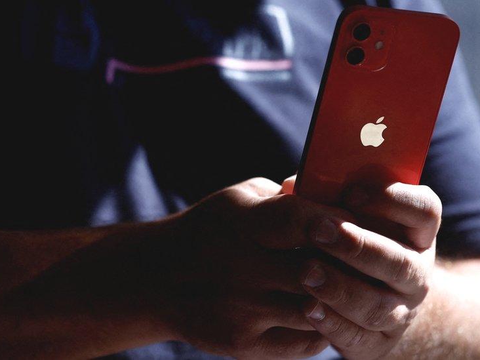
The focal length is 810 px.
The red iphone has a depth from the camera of 18.5 in.
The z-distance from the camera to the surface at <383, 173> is 19.4 in.
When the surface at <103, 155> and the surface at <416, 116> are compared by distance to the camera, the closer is the surface at <416, 116>.
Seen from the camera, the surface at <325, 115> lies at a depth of 18.3 in.
